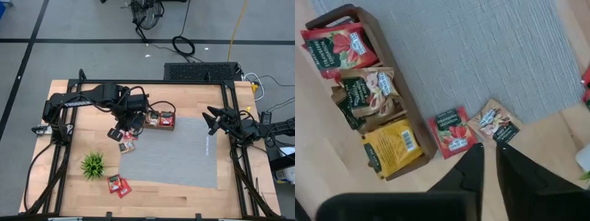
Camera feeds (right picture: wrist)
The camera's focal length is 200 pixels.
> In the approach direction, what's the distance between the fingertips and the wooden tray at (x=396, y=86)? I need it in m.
0.186 metres
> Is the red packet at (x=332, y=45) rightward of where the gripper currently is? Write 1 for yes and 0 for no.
0
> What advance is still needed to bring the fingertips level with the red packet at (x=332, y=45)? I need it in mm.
182 millimetres
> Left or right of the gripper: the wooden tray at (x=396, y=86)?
left
